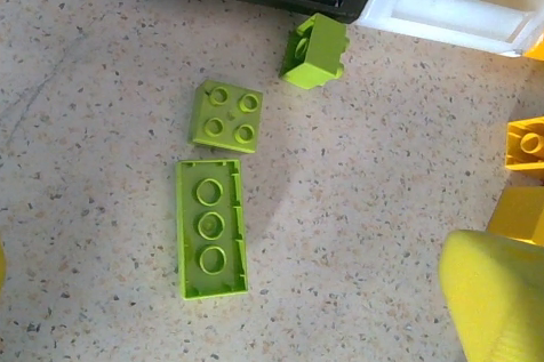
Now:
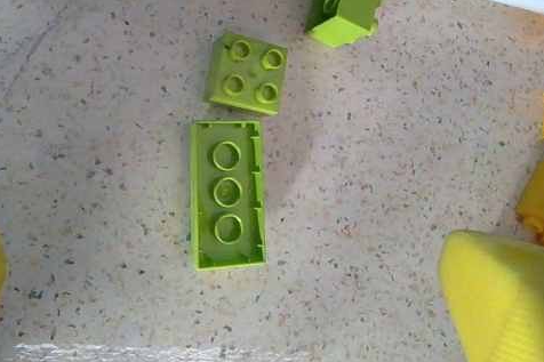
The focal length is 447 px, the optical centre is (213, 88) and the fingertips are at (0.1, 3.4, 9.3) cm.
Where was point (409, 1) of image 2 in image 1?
[375, 45]
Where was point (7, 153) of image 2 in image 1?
[8, 195]
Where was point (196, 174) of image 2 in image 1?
[181, 209]
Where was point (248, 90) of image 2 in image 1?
[227, 132]
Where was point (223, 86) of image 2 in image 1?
[204, 128]
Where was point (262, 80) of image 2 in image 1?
[240, 122]
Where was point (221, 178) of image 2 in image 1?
[204, 213]
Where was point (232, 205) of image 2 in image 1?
[216, 238]
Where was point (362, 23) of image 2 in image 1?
[328, 68]
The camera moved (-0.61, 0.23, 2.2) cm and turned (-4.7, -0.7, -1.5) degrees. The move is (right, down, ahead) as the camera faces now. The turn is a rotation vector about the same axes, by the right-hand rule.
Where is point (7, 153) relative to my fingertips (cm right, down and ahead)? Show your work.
In image 1: (8, 195)
Lens distortion: small
With the camera's turn undone = (8, 195) rotated by (4.7, 0.7, 1.5) degrees = (15, 151)
Parallax in x = 15 − 7 = 8 px, too small to triangulate
Depth by eye ≈ 18.6 cm
Right of the camera = (x − centre x) × depth ÷ focal length = (7 − 213) × 18.6 ÷ 447 = -8.6 cm
Down from the camera = (y − centre y) × depth ÷ focal length = (153 − 88) × 18.6 ÷ 447 = 2.7 cm
From the fingertips = (right, down, depth) − fingertips = (-8.6, 2.7, 18.6) − (0.1, 3.4, 9.3) = (-8.7, -0.7, 9.3) cm
Would the fingertips close on that exact spot? no
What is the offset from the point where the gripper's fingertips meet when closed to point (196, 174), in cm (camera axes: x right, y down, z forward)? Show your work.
In image 1: (181, 209)
Lens distortion: small, but there's too little parallax to triangulate reliably
Depth by eye ≈ 19.3 cm
Right of the camera = (x − centre x) × depth ÷ focal length = (196 − 213) × 19.3 ÷ 447 = -0.7 cm
Down from the camera = (y − centre y) × depth ÷ focal length = (174 − 88) × 19.3 ÷ 447 = 3.7 cm
From the fingertips = (right, down, depth) − fingertips = (-0.7, 3.7, 19.3) − (0.1, 3.4, 9.3) = (-0.8, 0.3, 10.0) cm
Would the fingertips close on that exact spot? no
